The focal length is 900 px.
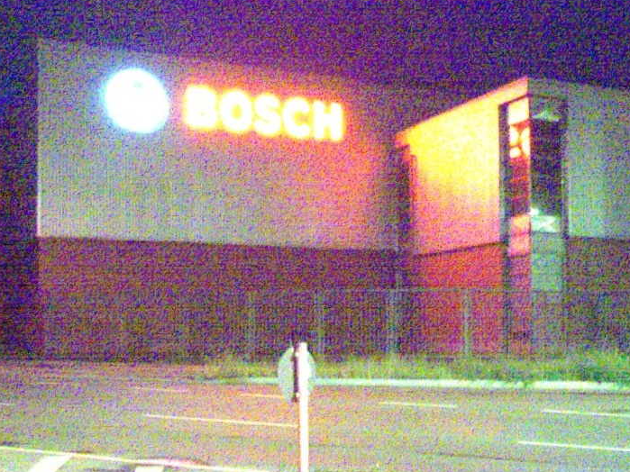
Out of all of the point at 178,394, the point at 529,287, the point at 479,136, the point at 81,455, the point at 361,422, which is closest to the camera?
the point at 81,455

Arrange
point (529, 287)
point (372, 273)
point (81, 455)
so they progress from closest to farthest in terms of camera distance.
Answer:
point (81, 455) → point (529, 287) → point (372, 273)

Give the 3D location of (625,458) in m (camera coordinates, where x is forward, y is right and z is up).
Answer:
(8.87, 3.14, -2.20)

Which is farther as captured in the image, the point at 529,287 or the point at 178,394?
the point at 529,287

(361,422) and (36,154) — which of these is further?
(36,154)

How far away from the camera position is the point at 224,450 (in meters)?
9.80

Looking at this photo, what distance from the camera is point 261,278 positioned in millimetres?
37327

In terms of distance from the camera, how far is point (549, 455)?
9.15 meters

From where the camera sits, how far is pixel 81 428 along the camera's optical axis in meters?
12.2

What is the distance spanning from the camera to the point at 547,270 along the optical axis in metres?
31.3

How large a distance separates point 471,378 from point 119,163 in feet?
67.4

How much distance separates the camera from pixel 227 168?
1462 inches

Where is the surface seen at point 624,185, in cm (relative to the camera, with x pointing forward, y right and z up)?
(3263, 1132, 180)

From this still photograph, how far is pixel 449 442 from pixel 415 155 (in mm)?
28495

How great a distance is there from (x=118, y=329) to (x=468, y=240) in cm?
1328

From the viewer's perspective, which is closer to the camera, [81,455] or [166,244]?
[81,455]

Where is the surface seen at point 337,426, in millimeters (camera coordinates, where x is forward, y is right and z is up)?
(12127, 318, -2529)

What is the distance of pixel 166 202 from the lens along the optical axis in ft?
118

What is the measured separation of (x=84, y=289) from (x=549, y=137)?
20.1 meters

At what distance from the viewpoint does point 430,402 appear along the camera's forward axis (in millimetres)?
15500

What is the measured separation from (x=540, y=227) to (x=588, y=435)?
21.4 m

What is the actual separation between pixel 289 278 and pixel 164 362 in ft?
28.9

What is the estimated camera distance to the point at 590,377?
60.0 feet
